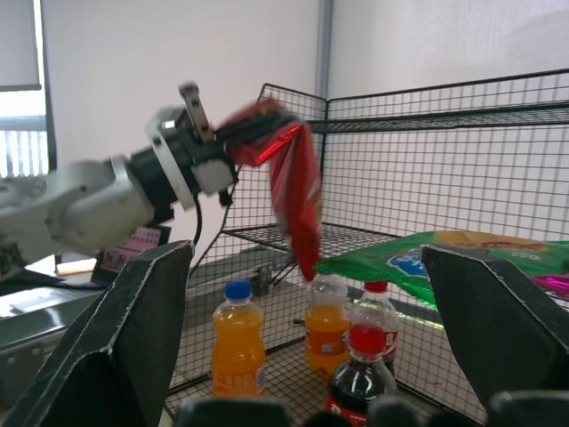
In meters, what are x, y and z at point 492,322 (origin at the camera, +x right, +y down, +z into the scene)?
(0.044, 0.023, 0.072)

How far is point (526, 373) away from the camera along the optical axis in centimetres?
6.4

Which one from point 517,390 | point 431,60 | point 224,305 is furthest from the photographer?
point 431,60

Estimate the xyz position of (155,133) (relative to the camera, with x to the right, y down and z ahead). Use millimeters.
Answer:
(-91, -58, 256)

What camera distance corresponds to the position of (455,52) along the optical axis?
716mm

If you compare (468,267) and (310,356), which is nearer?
(468,267)

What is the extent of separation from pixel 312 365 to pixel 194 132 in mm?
347

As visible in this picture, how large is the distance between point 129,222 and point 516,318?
9.59 inches

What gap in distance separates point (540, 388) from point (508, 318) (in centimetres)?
1.2

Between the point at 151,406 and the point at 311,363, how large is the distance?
0.430 meters

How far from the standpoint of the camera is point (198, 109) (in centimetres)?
24.4

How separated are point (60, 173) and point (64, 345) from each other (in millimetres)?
223

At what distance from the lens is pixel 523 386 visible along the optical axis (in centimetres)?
6.5

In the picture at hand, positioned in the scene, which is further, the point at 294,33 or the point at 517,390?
the point at 294,33

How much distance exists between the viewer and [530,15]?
0.631m

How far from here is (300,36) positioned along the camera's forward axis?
33.74 inches

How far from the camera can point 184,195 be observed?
0.857ft

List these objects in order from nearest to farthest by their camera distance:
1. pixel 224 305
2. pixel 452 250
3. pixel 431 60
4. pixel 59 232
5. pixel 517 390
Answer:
pixel 517 390, pixel 452 250, pixel 59 232, pixel 224 305, pixel 431 60

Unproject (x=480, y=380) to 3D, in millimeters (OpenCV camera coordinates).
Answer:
(44, 36, 76)

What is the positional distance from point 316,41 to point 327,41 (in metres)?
0.026

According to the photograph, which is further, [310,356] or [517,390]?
[310,356]

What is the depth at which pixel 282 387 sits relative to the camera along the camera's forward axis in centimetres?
44.2

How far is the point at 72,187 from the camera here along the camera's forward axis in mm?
236
